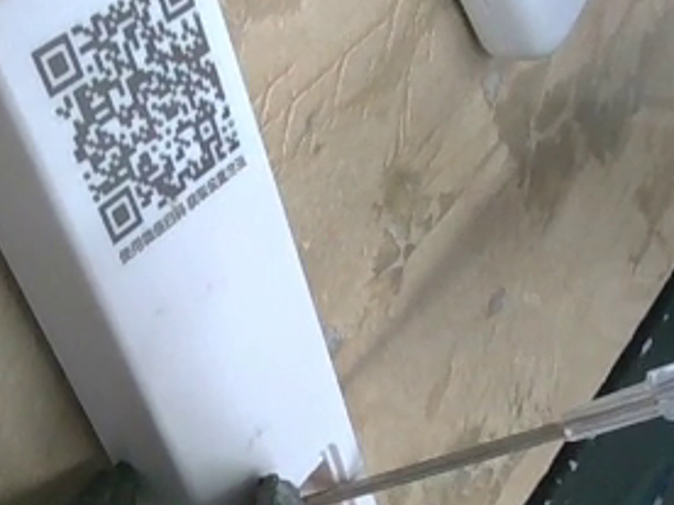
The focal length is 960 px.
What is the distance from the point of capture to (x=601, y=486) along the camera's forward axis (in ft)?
1.022

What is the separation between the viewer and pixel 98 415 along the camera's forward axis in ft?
0.439

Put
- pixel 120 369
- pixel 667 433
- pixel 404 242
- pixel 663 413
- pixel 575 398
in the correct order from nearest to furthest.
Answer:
1. pixel 120 369
2. pixel 663 413
3. pixel 404 242
4. pixel 575 398
5. pixel 667 433

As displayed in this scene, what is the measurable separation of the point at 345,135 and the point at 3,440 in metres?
0.087

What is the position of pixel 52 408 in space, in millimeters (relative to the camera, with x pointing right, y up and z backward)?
(-42, -23, -136)

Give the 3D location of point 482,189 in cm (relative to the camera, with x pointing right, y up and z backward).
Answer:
(3.3, 1.4, -22.8)

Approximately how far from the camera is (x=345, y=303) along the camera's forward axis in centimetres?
19.1

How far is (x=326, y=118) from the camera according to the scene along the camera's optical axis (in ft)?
0.586

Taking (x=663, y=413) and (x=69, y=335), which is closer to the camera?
(x=69, y=335)

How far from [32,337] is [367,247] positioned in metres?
0.081

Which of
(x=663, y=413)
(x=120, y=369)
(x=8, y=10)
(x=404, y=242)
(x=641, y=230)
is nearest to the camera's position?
(x=8, y=10)

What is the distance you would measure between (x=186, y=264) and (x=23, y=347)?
0.027m

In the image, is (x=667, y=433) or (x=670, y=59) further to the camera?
(x=667, y=433)

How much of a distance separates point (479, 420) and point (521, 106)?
0.259 feet

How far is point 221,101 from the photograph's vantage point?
0.414ft

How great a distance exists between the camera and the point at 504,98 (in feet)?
0.756

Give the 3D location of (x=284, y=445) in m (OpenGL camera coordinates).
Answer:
(-0.008, -0.030, -0.148)

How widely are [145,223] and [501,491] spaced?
0.176 meters

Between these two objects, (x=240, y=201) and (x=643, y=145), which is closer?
(x=240, y=201)

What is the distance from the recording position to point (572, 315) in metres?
0.281

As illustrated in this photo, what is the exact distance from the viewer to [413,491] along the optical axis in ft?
0.738

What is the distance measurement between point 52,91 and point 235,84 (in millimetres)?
29

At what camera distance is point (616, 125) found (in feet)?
0.934
